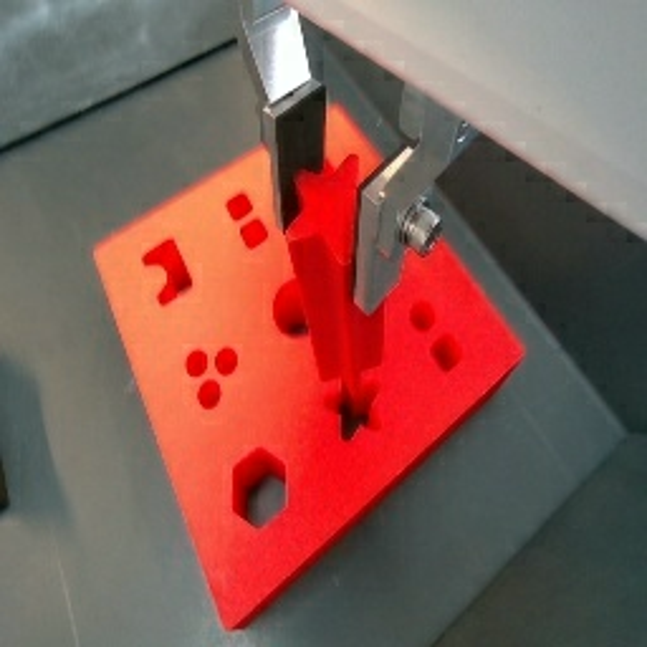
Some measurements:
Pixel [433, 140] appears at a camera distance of 10.4 centimetres.
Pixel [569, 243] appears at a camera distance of 28.7 centimetres.
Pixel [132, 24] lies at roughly 43.4 centimetres from the camera.
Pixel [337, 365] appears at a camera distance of 18.7 centimetres.
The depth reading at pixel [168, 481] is 28.7 centimetres.
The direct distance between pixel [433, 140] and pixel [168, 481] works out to 26.1 centimetres.
